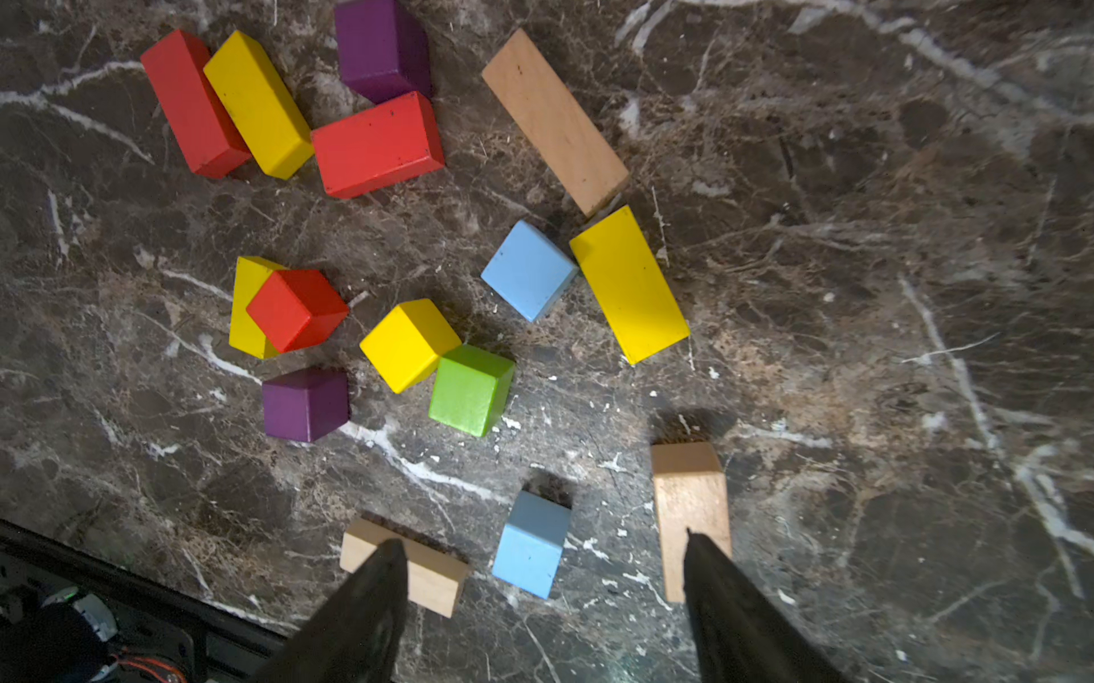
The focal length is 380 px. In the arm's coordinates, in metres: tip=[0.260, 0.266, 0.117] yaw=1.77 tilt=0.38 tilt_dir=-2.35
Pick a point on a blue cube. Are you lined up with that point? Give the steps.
Blue cube: pixel (530, 271)
Going straight down, the gripper lands at: (592, 411)
Error right in the picture ≈ -0.024 m
Error up in the picture ≈ 0.066 m
Picture right, in the arm's axes = (cos(yaw), sin(yaw)) = (cos(1.77), sin(1.77)) = (-0.198, 0.980)
Picture up, in the arm's axes = (-sin(yaw), cos(yaw)) = (-0.980, -0.198)
Move = error right * picture right + error up * picture up = -0.024 * (-0.198, 0.980) + 0.066 * (-0.980, -0.198) = (-0.060, -0.037) m
Target = tip + move = (0.260, 0.266) + (-0.060, -0.037) = (0.200, 0.229) m
Distance to move = sqrt((-0.060)^2 + (-0.037)^2) = 0.070 m
Lined up (within 0.02 m)? 0.070 >= 0.02, so no
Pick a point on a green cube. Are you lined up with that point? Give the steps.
Green cube: pixel (473, 382)
Going straight down, the gripper lands at: (592, 411)
Error right in the picture ≈ -0.051 m
Error up in the picture ≈ 0.019 m
Picture right, in the arm's axes = (cos(yaw), sin(yaw)) = (cos(1.77), sin(1.77)) = (-0.198, 0.980)
Picture up, in the arm's axes = (-sin(yaw), cos(yaw)) = (-0.980, -0.198)
Move = error right * picture right + error up * picture up = -0.051 * (-0.198, 0.980) + 0.019 * (-0.980, -0.198) = (-0.009, -0.054) m
Target = tip + move = (0.260, 0.266) + (-0.009, -0.054) = (0.251, 0.212) m
Distance to move = sqrt((-0.009)^2 + (-0.054)^2) = 0.055 m
Lined up (within 0.02 m)? 0.055 >= 0.02, so no
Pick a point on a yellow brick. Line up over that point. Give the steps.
Yellow brick: pixel (617, 262)
Going straight down, the gripper lands at: (592, 411)
Error right in the picture ≈ 0.011 m
Error up in the picture ≈ 0.071 m
Picture right, in the arm's axes = (cos(yaw), sin(yaw)) = (cos(1.77), sin(1.77)) = (-0.198, 0.980)
Picture up, in the arm's axes = (-sin(yaw), cos(yaw)) = (-0.980, -0.198)
Move = error right * picture right + error up * picture up = 0.011 * (-0.198, 0.980) + 0.071 * (-0.980, -0.198) = (-0.072, -0.003) m
Target = tip + move = (0.260, 0.266) + (-0.072, -0.003) = (0.188, 0.263) m
Distance to move = sqrt((-0.072)^2 + (-0.003)^2) = 0.072 m
Lined up before moving (within 0.02 m)? 0.072 >= 0.02, so no
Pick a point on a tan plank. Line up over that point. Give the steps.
Tan plank: pixel (522, 79)
Going straight down, the gripper lands at: (592, 411)
Error right in the picture ≈ -0.032 m
Error up in the picture ≈ 0.143 m
Picture right, in the arm's axes = (cos(yaw), sin(yaw)) = (cos(1.77), sin(1.77)) = (-0.198, 0.980)
Picture up, in the arm's axes = (-sin(yaw), cos(yaw)) = (-0.980, -0.198)
Move = error right * picture right + error up * picture up = -0.032 * (-0.198, 0.980) + 0.143 * (-0.980, -0.198) = (-0.134, -0.060) m
Target = tip + move = (0.260, 0.266) + (-0.134, -0.060) = (0.126, 0.206) m
Distance to move = sqrt((-0.134)^2 + (-0.060)^2) = 0.147 m
Lined up before moving (within 0.02 m)? 0.147 >= 0.02, so no
